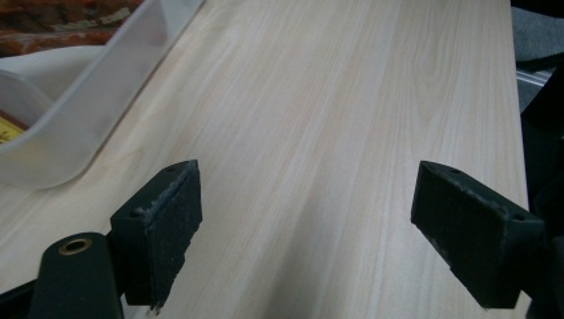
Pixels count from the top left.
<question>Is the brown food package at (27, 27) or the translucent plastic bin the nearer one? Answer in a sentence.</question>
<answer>The translucent plastic bin is nearer.</answer>
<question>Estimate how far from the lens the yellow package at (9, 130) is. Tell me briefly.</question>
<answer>Somewhere near 14.1 cm.</answer>
